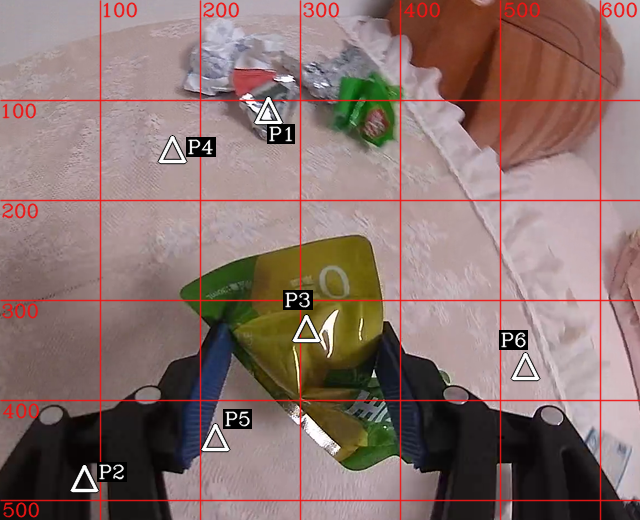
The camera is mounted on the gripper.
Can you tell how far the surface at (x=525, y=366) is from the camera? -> 25.4 cm.
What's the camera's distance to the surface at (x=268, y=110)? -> 24.9 cm.
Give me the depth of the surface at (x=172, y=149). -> 23.3 cm.
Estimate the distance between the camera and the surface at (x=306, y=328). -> 10.0 cm.
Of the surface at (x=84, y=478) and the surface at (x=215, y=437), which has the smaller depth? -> The surface at (x=84, y=478).
